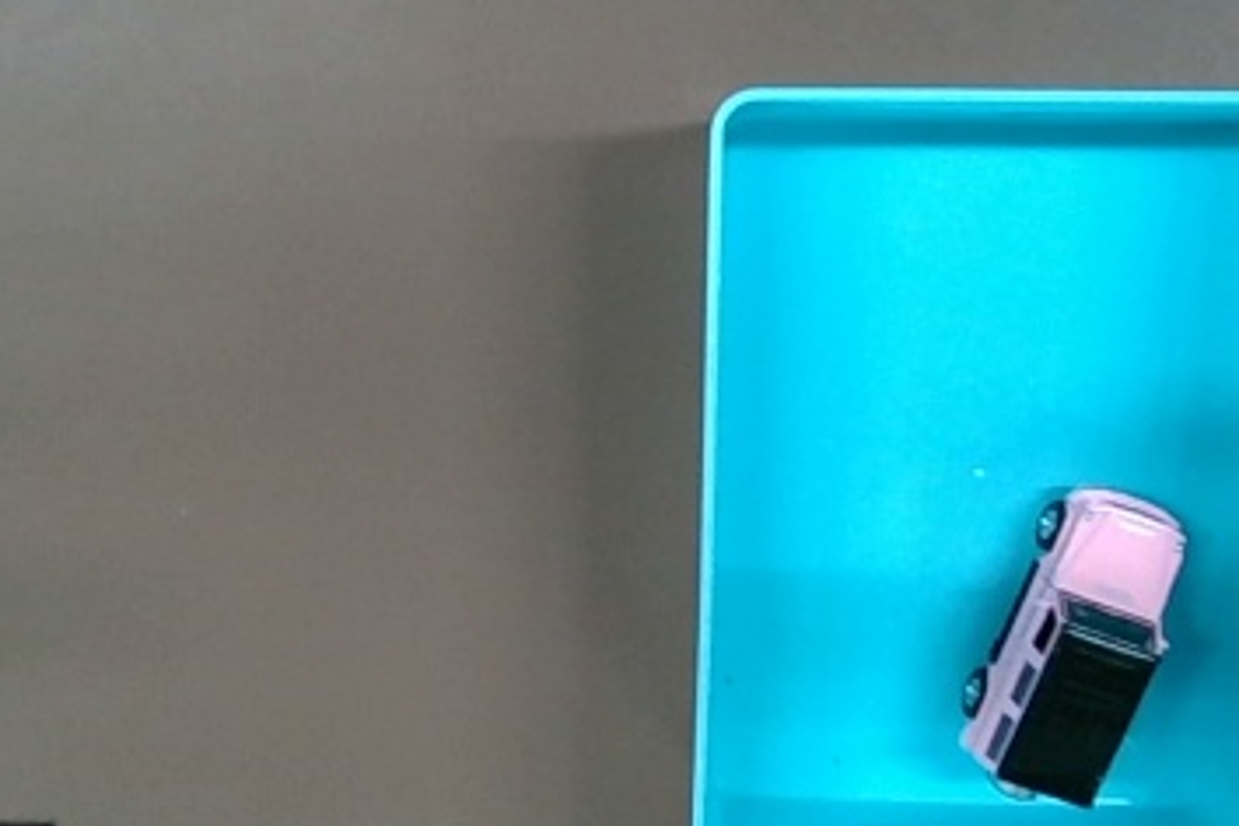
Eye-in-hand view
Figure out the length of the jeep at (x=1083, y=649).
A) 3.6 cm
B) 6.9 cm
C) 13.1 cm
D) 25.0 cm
C
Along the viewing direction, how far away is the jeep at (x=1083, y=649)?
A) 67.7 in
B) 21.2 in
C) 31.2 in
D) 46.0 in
B
